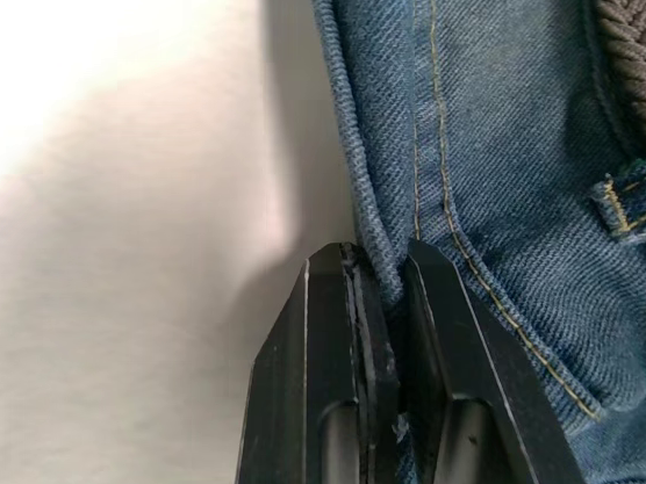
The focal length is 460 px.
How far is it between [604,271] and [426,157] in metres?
0.043

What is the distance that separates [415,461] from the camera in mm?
74

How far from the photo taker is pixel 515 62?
0.105 metres

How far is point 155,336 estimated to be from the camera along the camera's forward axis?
9.0 cm

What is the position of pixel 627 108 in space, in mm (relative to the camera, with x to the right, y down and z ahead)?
(70, -30, 100)

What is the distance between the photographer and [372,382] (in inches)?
2.46

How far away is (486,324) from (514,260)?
2.9 cm

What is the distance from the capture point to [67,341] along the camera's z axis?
0.286ft

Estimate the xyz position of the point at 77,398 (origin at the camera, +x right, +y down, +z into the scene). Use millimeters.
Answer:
(-46, 29, 87)

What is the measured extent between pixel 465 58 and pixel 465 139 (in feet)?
0.062

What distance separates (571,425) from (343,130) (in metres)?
0.069

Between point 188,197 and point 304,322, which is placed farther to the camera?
point 188,197

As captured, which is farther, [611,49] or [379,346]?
[611,49]

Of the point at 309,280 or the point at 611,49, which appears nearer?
the point at 309,280

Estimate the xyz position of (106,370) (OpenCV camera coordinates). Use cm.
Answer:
(-4.1, 2.4, 8.8)

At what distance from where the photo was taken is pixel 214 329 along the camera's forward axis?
0.305ft

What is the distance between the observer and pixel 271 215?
0.097 metres

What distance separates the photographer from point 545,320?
8.6 cm

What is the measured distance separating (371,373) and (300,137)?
0.185 ft

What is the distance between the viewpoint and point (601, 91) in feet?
0.343
